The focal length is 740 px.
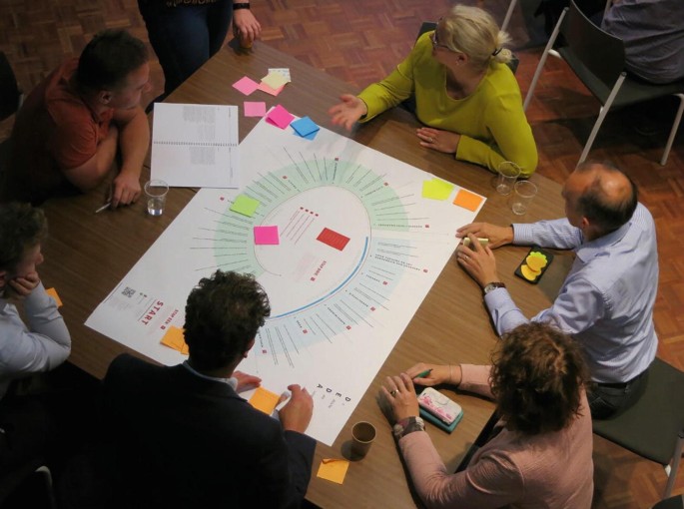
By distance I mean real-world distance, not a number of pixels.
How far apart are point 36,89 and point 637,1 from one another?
2986mm

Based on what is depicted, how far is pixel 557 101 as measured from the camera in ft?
15.7

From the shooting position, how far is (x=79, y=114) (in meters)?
2.66

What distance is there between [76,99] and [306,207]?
92 cm

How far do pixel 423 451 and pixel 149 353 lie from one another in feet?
3.05

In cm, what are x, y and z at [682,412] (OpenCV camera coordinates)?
(127, 59, 277)

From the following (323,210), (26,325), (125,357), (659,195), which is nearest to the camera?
(125,357)

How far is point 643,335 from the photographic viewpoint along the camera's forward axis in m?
2.71

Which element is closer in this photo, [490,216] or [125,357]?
[125,357]

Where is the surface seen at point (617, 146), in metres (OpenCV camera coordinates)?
(1.70, -0.67, 4.58)

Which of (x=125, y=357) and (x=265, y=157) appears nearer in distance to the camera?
(x=125, y=357)

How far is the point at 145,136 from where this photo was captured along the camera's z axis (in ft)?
9.66

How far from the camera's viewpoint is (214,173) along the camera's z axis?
291 cm

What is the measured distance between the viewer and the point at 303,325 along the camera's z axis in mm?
2504

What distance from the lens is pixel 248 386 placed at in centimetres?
236

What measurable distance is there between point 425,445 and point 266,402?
1.68ft

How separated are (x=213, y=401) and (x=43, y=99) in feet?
4.68

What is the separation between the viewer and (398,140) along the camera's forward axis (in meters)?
3.15

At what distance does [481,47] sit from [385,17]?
7.72 feet

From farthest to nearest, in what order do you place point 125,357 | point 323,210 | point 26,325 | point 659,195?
point 659,195 → point 323,210 → point 26,325 → point 125,357

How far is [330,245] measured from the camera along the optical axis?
273 cm

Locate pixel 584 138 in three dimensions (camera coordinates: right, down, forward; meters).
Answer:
(1.50, -0.72, 4.57)
